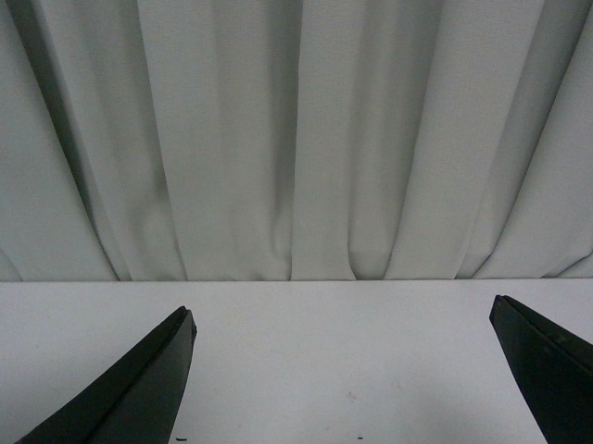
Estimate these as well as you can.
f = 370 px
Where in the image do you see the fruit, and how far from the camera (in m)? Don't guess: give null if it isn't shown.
null
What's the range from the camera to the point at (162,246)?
0.468 meters
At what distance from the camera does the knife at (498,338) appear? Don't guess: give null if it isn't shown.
null
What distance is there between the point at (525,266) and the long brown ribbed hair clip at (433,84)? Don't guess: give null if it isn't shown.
null
